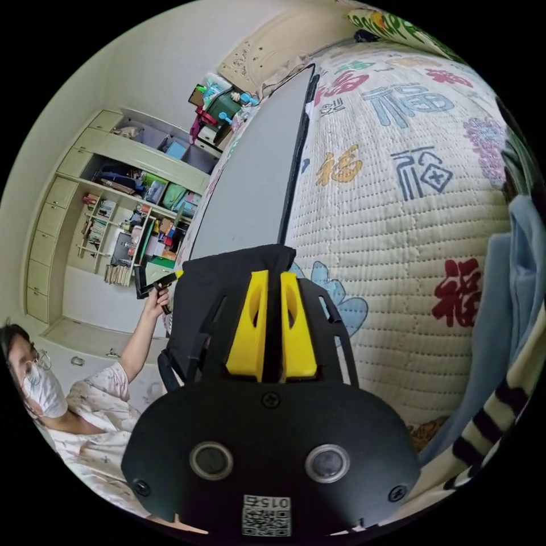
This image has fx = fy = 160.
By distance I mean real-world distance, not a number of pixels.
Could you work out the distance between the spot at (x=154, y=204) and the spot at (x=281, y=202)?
About 12.8 ft
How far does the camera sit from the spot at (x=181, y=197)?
About 10.3 ft
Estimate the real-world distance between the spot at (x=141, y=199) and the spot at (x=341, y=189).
About 13.3 ft
